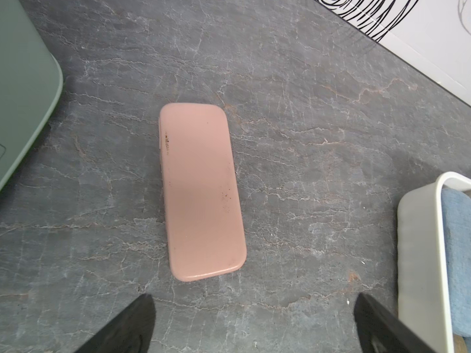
Operator: Determine how far the end effector tips are from the pink case at column 202, row 204. In centimeters, please.
Robot: 12.5
